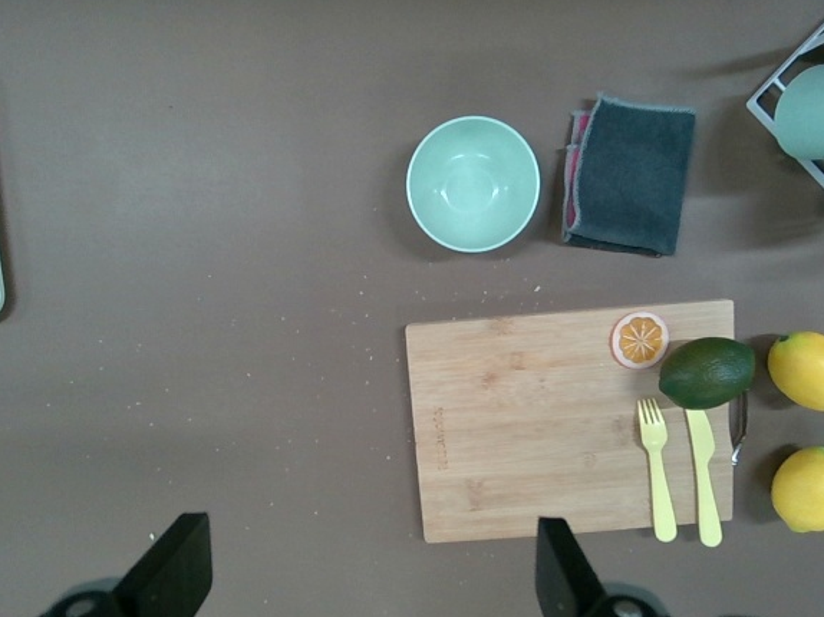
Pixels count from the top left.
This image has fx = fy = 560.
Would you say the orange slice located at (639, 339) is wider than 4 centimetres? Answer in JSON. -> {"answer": true}
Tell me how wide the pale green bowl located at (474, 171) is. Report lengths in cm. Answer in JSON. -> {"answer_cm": 11.9}
